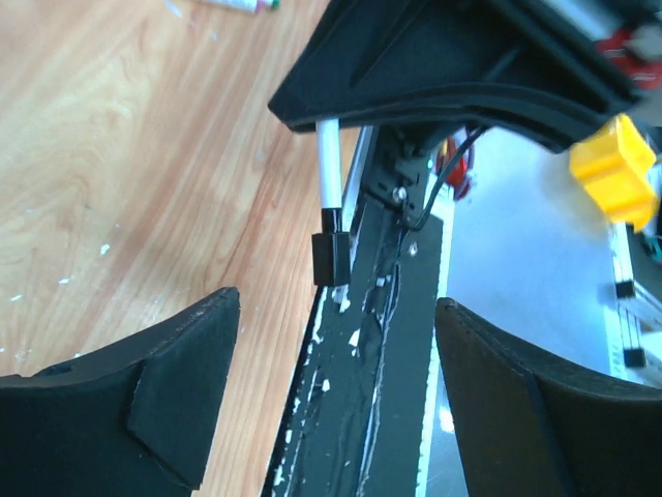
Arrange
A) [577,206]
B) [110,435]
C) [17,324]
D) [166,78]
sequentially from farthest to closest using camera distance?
[577,206]
[166,78]
[17,324]
[110,435]

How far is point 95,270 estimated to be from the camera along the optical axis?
0.220 m

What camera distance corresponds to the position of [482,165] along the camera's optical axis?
495 millimetres

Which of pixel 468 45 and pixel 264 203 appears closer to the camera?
pixel 468 45

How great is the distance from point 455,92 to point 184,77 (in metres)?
0.223

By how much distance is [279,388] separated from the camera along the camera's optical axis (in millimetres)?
264

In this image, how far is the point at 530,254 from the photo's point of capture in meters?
0.498

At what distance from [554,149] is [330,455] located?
229 millimetres

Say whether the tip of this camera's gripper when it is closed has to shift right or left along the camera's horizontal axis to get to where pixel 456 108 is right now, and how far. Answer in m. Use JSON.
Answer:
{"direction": "right", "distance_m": 0.048}

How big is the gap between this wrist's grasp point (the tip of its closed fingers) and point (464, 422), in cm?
6.0

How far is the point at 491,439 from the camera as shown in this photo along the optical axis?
0.093 m

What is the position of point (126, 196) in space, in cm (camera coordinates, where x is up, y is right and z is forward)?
(3.4, -12.6, 24.1)

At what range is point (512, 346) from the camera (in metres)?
0.095

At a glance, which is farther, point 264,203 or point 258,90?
point 258,90

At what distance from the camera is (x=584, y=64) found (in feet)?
0.386

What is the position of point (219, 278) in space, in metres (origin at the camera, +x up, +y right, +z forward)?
(-0.017, -0.076, 0.261)

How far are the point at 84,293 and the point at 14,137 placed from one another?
0.092 metres

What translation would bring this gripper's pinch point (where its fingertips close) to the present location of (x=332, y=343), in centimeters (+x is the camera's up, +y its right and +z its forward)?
(-4.8, -0.3, 14.8)

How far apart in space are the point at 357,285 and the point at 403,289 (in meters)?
0.050

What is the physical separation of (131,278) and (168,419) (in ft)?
0.534

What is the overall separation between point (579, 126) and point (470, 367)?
0.084m

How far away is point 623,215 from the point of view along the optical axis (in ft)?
2.227

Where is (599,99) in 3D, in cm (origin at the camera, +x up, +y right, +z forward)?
(4.6, 7.9, 12.0)

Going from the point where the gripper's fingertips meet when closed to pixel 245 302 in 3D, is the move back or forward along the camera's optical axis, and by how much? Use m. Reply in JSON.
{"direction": "forward", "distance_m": 0.117}

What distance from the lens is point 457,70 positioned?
13.9cm

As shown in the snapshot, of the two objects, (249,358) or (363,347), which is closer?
(249,358)

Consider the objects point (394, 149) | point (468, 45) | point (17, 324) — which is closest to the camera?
point (468, 45)
